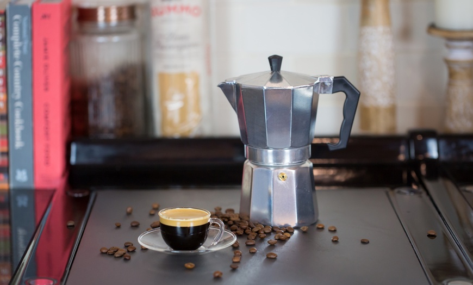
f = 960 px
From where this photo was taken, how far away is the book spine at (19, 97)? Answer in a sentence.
Along the camera's viewing axis, the book spine at (19, 97) is 56.0 in out.
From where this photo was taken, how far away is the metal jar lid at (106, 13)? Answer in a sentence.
Along the camera's viewing axis, the metal jar lid at (106, 13) is 59.0 in out.
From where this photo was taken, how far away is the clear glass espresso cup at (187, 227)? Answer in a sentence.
Along the camera's viewing axis, the clear glass espresso cup at (187, 227) is 44.1 in out.
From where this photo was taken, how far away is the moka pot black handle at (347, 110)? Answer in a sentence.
Along the camera's viewing axis, the moka pot black handle at (347, 110) is 49.2 in out.
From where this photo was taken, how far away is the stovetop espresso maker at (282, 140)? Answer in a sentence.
Along the camera's viewing axis, the stovetop espresso maker at (282, 140) is 47.5 in out.
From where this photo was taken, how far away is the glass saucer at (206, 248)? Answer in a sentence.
Along the camera's viewing axis, the glass saucer at (206, 248) is 45.1 in out.
